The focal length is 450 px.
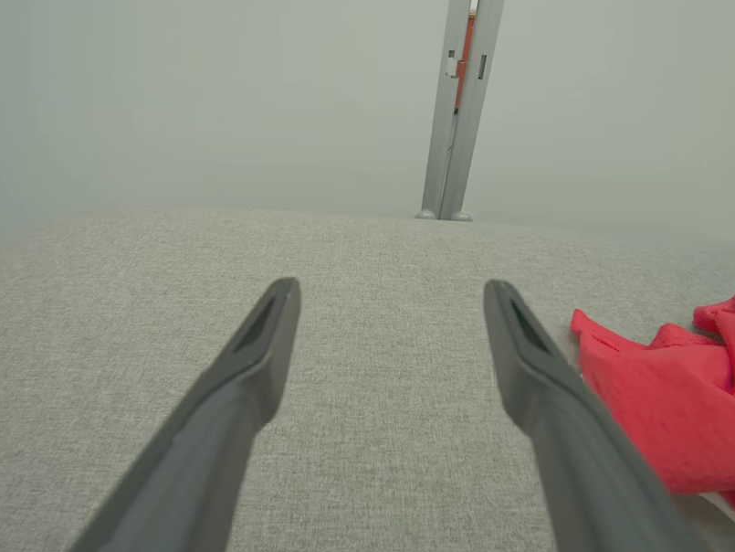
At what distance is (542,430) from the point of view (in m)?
0.074

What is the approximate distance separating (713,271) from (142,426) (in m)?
0.474

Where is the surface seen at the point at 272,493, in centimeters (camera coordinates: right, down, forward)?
(-4.2, 9.7, 19.9)

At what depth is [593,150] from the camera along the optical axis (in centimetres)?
74.3

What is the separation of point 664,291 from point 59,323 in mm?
445

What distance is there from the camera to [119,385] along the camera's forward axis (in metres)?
0.244

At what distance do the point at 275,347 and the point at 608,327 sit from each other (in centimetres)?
29.1

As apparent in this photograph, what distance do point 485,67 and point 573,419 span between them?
0.706 metres

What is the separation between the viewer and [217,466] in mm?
67

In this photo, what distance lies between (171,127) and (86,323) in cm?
50.5

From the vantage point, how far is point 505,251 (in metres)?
0.400

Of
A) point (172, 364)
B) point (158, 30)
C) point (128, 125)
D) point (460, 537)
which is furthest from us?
point (128, 125)

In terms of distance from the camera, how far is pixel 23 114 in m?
0.673

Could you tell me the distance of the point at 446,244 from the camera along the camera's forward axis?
1.326 feet

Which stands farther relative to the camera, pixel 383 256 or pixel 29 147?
pixel 29 147

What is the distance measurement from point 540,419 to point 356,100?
0.684 m

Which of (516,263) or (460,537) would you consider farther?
(516,263)

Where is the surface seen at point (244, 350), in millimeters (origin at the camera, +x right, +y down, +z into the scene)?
(-23, 14, 84)

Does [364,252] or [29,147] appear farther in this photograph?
[29,147]

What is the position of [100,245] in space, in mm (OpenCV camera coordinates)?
(-222, -26, 373)

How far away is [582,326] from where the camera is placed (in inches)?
11.22

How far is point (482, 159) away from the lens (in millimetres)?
748

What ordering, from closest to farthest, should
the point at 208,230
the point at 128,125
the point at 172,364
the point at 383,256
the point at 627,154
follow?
the point at 172,364
the point at 383,256
the point at 208,230
the point at 128,125
the point at 627,154
